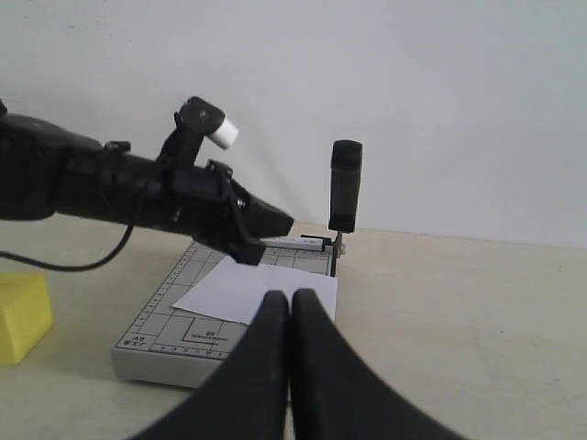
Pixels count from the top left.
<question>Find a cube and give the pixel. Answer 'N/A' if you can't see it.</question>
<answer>x=20, y=314</answer>
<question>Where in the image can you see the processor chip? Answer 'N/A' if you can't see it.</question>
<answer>N/A</answer>
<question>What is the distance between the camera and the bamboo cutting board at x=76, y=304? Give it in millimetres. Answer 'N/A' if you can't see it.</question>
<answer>N/A</answer>
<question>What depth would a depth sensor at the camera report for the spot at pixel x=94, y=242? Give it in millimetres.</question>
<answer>646 mm</answer>
